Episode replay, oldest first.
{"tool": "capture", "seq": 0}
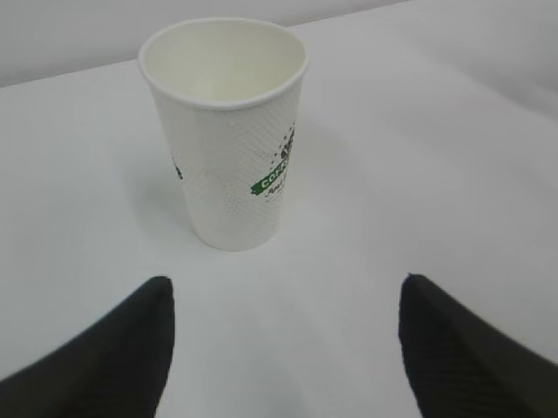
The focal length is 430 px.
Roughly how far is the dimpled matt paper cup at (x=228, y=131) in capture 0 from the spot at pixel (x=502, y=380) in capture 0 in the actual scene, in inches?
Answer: about 5.6 inches
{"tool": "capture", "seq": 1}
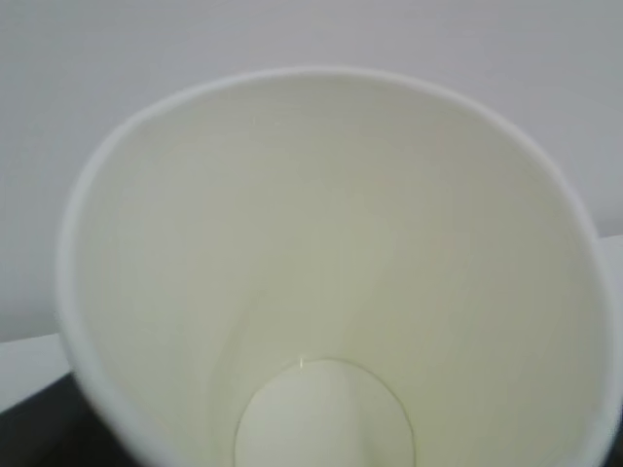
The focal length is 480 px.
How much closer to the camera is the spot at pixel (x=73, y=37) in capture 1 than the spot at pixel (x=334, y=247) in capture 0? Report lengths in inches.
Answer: 3.3 inches
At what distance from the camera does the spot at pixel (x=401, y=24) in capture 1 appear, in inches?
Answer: about 8.6 inches
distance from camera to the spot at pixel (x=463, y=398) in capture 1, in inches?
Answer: about 4.7 inches
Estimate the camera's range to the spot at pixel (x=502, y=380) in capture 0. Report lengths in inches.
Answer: about 2.8 inches
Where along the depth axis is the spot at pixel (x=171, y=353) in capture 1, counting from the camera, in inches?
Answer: about 4.4 inches
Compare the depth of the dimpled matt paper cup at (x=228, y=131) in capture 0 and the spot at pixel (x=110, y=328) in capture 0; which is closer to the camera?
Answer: the spot at pixel (x=110, y=328) in capture 0
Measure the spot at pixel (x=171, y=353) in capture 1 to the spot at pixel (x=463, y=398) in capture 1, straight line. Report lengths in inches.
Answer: about 2.8 inches
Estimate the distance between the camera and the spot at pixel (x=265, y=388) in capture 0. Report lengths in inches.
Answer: about 8.0 inches
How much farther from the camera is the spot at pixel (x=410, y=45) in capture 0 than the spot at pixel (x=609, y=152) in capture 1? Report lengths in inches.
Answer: 7.2 inches
